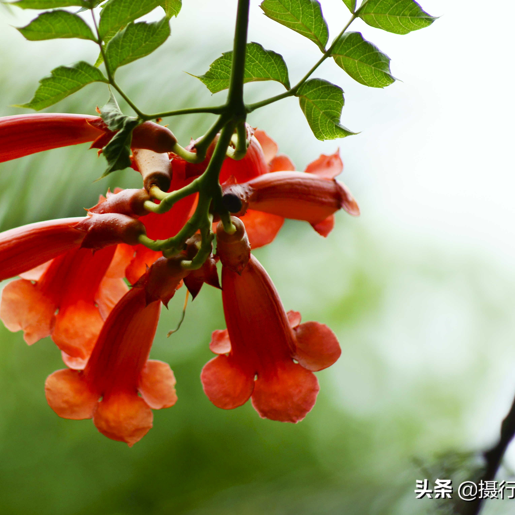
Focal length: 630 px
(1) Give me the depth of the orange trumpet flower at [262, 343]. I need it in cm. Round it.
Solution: Seen from the camera, the orange trumpet flower at [262, 343] lies at a depth of 20 cm.
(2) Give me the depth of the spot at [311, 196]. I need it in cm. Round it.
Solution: Seen from the camera, the spot at [311, 196] lies at a depth of 20 cm.
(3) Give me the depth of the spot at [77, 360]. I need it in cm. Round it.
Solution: Seen from the camera, the spot at [77, 360] lies at a depth of 22 cm.
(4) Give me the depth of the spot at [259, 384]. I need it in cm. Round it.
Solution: Seen from the camera, the spot at [259, 384] lies at a depth of 21 cm.
